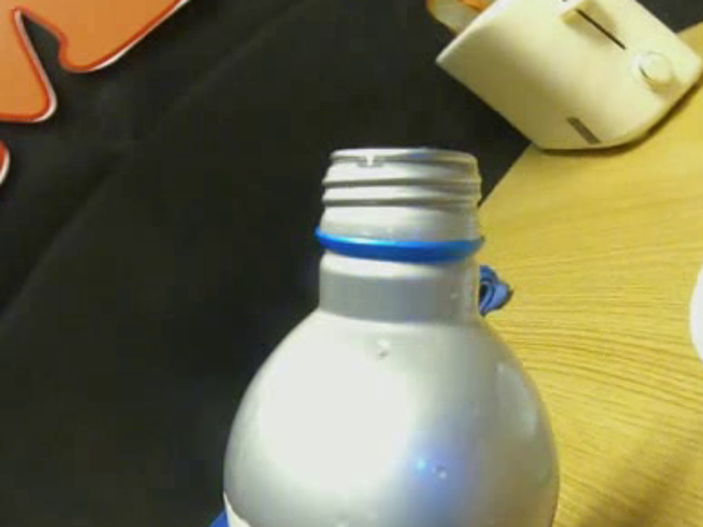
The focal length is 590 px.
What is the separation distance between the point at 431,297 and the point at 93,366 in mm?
443

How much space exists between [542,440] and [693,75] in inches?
16.26

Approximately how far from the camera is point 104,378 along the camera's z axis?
45.5 centimetres

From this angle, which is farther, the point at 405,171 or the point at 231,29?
the point at 231,29

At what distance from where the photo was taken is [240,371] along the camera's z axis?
19.48 inches

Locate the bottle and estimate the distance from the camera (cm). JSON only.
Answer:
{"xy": [393, 497], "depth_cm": 7.0}

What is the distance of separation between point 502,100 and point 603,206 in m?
0.175

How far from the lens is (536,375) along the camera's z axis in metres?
0.270

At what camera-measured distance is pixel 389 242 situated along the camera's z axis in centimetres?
8.2

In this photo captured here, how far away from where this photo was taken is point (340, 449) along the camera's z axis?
0.244 feet

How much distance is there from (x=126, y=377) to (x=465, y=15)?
44.9cm

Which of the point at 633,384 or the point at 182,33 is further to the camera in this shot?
the point at 182,33

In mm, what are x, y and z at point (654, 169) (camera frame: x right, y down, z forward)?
(194, -80, 342)

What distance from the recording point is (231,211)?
1.643 feet

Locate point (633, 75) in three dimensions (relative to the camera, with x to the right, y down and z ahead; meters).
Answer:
(0.193, -0.165, 0.364)

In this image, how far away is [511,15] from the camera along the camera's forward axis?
0.357 m

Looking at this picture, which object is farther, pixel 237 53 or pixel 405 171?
pixel 237 53

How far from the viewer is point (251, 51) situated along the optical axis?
0.524 meters
